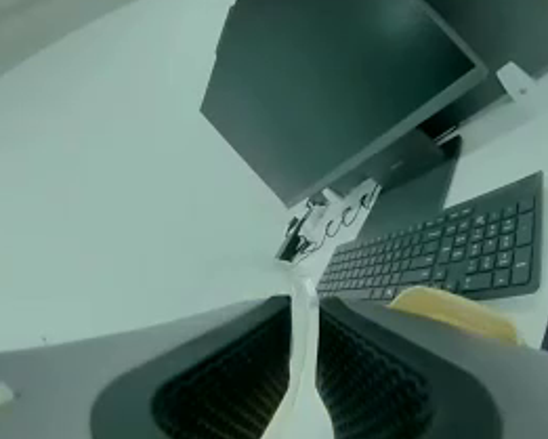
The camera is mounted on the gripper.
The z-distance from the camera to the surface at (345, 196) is 84.1 cm.
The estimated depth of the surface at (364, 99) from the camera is 37.9 cm.
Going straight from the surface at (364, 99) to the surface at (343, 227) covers 38.3 cm.
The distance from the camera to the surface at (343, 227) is 71.8 cm.
